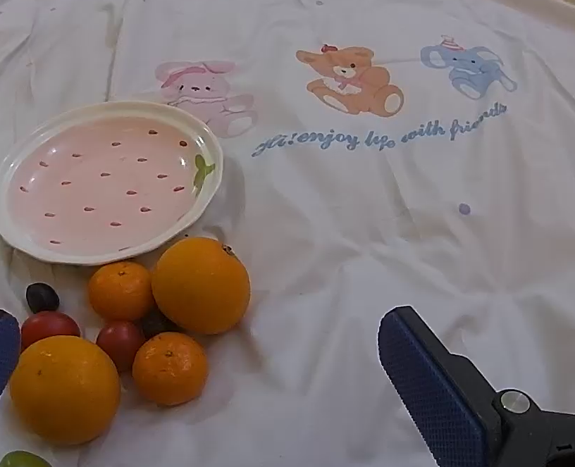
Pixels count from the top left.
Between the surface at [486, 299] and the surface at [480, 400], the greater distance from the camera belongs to the surface at [486, 299].
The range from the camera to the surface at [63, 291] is 27.2 centimetres.
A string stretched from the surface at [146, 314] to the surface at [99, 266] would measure 5.9 centimetres.
